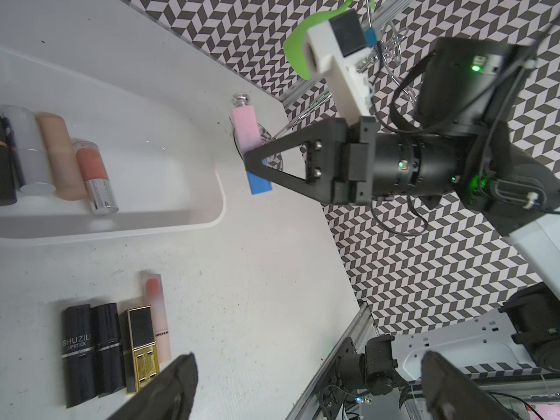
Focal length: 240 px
- the spot at pixel (286,336) z distance from camera: 43.6cm
- the spot at pixel (86,229) z distance from camera: 27.4cm
- the spot at pixel (514,122) z distance from camera: 54.3cm
- the spot at pixel (114,37) z distance from camera: 42.0cm
- the spot at pixel (97,363) z distance from camera: 22.3cm
